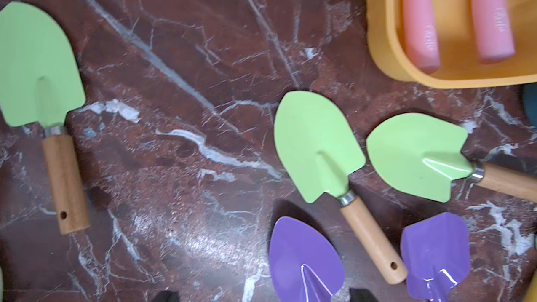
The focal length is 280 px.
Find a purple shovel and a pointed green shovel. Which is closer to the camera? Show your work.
Purple shovel: pixel (434, 239), depth ≈ 27.6 cm
Pointed green shovel: pixel (30, 60), depth ≈ 25.0 cm
Compare the depths: 25.0 < 27.6
Closer to the camera: pointed green shovel
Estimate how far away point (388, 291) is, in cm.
29.9
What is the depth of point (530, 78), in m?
0.22
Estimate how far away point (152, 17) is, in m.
0.26
